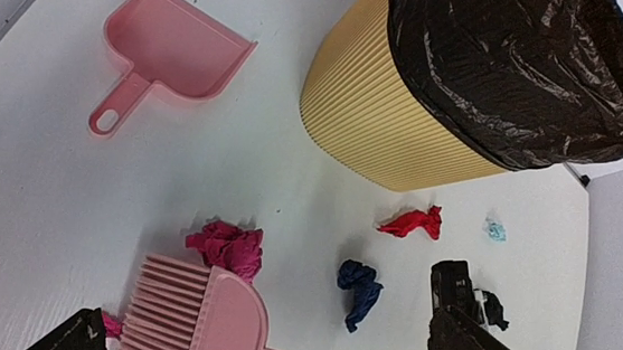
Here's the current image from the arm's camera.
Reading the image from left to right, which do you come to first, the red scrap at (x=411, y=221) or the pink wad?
the pink wad
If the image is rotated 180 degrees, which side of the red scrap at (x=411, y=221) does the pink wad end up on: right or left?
right
